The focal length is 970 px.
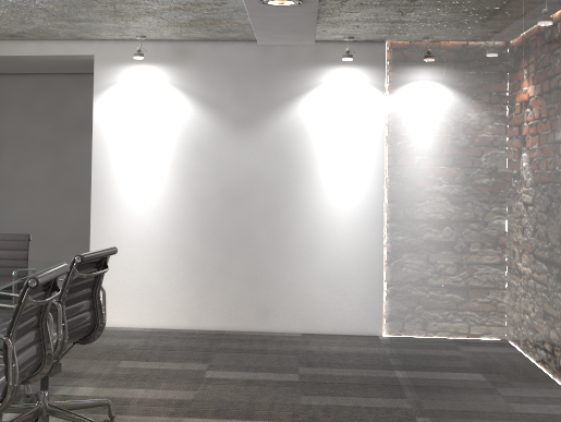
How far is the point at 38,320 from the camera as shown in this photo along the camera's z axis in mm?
3554

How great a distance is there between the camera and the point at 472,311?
137 inches

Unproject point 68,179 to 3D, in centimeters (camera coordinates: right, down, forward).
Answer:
(-190, -28, 856)

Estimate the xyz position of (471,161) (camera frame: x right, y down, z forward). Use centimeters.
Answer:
(68, -18, 350)

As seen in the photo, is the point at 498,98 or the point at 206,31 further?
the point at 206,31

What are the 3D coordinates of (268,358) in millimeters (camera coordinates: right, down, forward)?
(-80, 927, 6236)

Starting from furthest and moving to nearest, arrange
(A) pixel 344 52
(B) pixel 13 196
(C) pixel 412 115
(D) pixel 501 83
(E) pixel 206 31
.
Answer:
(B) pixel 13 196, (A) pixel 344 52, (E) pixel 206 31, (C) pixel 412 115, (D) pixel 501 83

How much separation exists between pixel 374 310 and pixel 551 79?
16.1 feet

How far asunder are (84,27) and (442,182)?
130 inches

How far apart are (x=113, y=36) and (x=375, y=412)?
3.47 m

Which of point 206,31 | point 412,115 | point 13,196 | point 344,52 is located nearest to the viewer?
point 412,115

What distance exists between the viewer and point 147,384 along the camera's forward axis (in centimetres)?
539

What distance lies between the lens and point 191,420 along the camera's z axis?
467 cm

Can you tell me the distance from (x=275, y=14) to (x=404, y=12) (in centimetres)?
108

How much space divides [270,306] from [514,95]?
459cm

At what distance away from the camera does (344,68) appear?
23.3ft

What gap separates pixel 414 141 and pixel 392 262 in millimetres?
1401

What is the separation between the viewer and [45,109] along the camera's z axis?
8.54 metres

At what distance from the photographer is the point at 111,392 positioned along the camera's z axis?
17.0ft

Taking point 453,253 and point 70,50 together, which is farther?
point 70,50

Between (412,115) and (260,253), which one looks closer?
(412,115)

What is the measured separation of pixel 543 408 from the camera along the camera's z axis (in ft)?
8.16

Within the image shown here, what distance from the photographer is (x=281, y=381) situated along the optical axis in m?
5.59
